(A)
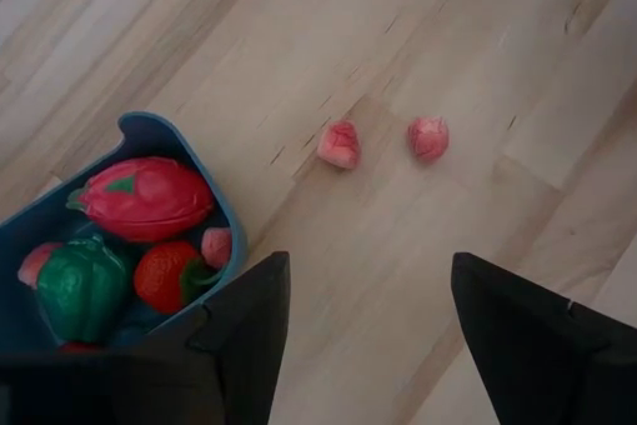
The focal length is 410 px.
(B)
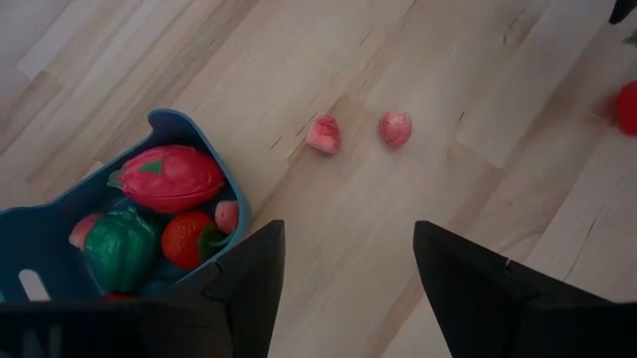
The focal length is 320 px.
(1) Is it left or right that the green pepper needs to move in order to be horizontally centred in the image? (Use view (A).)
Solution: right
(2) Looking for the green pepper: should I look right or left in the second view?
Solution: left
